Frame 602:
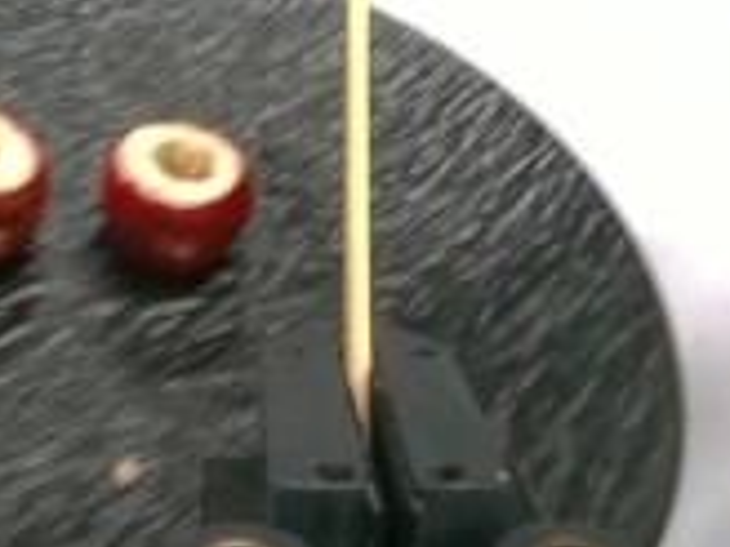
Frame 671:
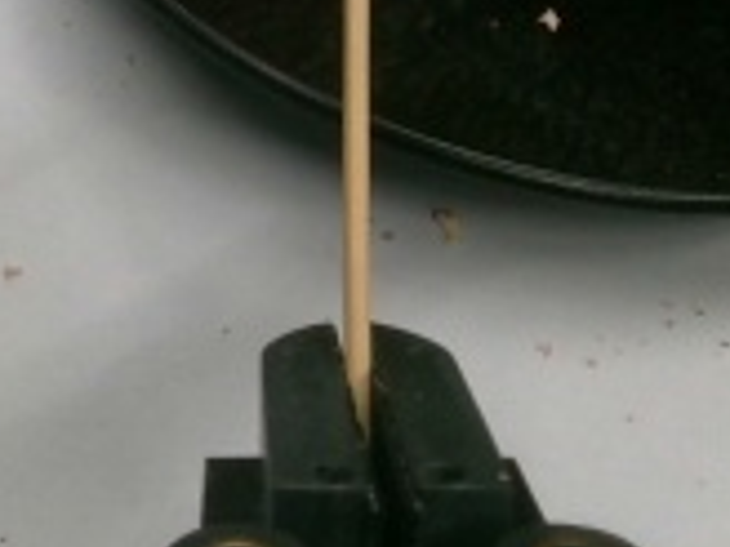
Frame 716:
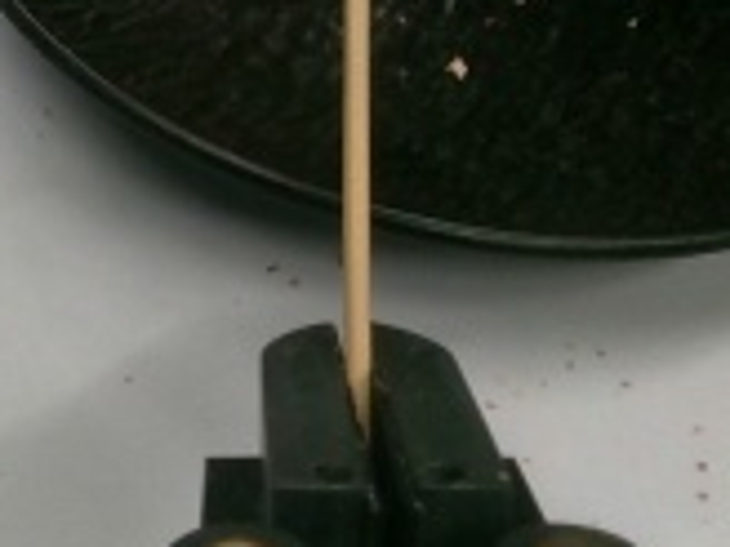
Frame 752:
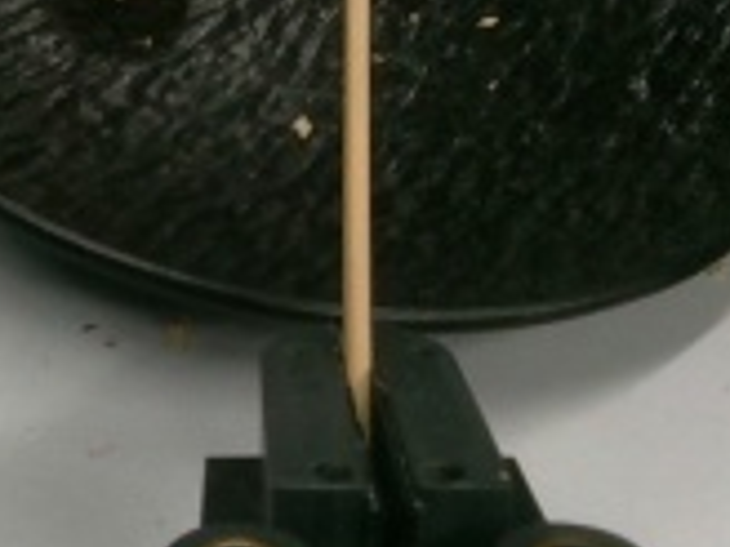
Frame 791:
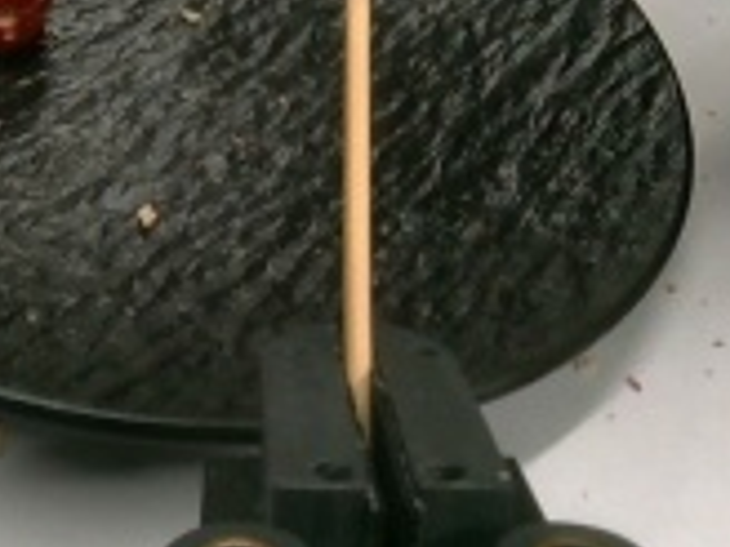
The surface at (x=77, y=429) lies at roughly 0.126 metres from the camera.
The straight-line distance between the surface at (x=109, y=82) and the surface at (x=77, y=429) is 0.092 metres.
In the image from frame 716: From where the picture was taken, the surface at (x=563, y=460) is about 0.153 metres away.
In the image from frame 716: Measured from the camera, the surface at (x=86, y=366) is 0.146 metres away.
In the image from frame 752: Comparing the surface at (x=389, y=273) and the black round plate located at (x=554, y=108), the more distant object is the black round plate located at (x=554, y=108).
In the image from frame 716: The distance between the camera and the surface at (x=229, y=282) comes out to 0.161 metres.
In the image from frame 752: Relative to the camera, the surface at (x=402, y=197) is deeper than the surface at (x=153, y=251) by 0.033 metres.
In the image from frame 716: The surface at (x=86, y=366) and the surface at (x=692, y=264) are 0.110 metres apart.
